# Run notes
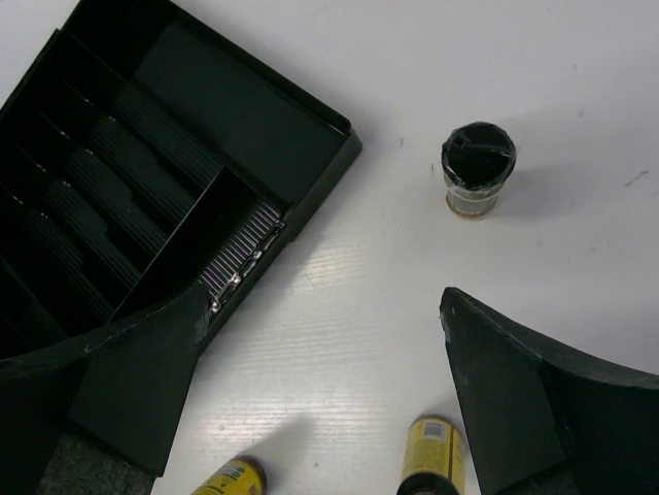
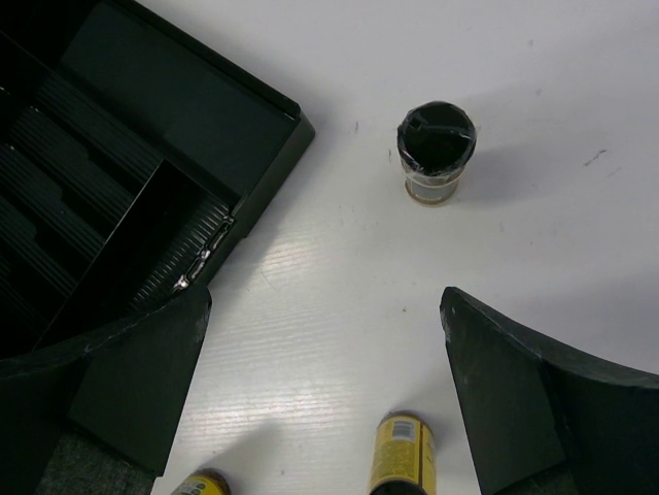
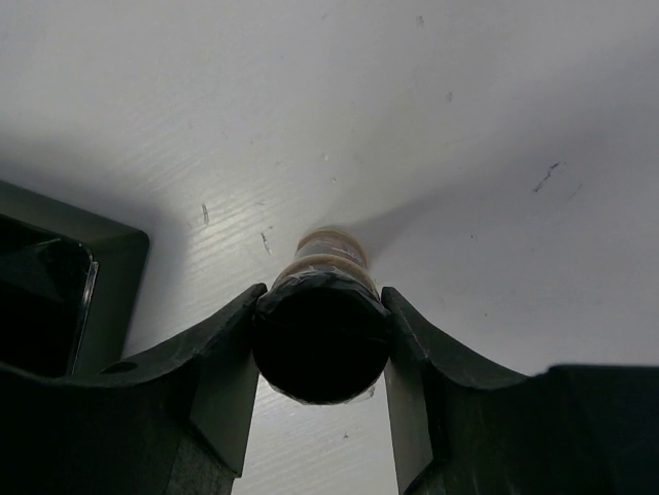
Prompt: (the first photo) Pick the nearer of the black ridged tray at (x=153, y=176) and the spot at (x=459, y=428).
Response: the spot at (x=459, y=428)

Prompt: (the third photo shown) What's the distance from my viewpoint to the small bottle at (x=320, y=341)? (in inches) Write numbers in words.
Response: five inches

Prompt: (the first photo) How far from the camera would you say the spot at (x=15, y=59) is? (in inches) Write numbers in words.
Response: nineteen inches

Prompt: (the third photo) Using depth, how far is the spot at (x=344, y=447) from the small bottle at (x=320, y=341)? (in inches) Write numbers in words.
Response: six inches

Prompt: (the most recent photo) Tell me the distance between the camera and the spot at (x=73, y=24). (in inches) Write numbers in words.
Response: eight inches

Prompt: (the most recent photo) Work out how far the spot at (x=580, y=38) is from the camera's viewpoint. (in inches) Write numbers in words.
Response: eight inches

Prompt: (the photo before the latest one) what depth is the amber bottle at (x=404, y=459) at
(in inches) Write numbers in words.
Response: nine inches

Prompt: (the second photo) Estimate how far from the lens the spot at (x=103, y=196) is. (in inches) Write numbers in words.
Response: fourteen inches

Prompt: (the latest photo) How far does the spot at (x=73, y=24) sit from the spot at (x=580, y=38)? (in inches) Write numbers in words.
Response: ten inches

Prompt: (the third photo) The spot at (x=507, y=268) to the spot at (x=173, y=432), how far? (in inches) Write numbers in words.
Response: eight inches

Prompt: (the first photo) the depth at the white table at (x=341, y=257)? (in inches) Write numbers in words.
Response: fourteen inches

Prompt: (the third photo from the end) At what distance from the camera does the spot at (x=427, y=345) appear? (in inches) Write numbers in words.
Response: thirteen inches

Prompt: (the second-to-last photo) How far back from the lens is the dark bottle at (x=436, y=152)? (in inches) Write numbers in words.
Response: eight inches

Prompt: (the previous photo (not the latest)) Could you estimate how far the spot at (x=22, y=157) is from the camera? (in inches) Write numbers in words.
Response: fifteen inches

